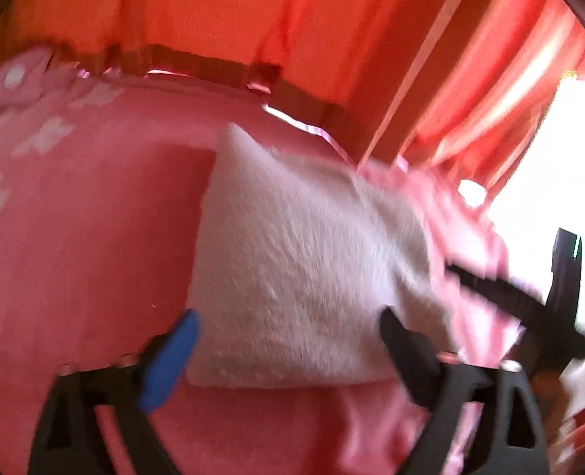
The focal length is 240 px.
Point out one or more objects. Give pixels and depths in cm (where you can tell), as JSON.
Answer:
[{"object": "pink blanket", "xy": [69, 241]}, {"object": "folded sweater", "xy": [299, 269], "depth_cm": 16.0}]

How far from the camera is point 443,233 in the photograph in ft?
1.56

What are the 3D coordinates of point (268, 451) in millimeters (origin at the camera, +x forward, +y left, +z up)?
(126, 16, -155)

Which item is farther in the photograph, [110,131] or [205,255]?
[110,131]

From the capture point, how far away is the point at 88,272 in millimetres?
149

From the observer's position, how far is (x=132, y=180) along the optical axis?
8.78 inches

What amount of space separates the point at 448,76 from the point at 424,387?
1.736 ft

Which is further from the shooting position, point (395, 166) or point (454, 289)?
point (395, 166)

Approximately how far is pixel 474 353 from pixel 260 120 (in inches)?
22.91

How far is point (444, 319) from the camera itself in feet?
0.60

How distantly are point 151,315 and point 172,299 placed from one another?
0.073ft

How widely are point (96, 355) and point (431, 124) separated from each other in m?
0.77

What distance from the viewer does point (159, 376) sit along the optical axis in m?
0.07

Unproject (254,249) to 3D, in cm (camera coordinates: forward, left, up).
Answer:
(15.8, 2.5, -0.8)

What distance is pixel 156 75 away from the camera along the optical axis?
1.274ft

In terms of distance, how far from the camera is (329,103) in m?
0.45

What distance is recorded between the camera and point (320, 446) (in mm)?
138

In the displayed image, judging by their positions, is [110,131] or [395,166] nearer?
[110,131]
